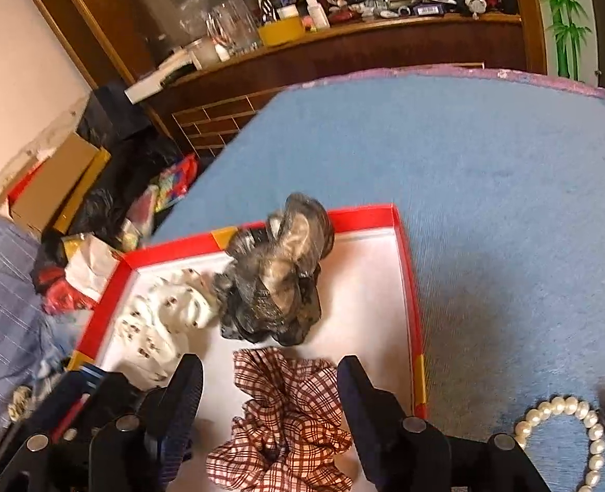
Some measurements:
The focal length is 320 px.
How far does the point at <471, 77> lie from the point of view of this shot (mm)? roughly 407 millimetres
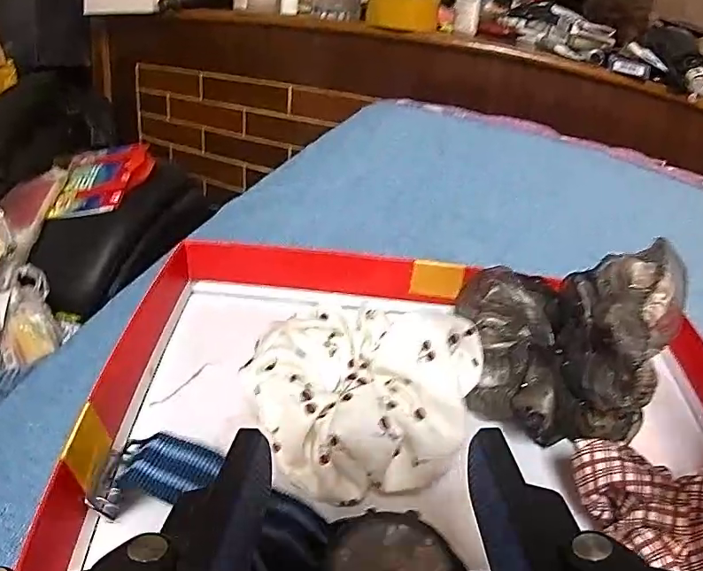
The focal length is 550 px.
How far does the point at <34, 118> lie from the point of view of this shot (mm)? roughly 831 millimetres
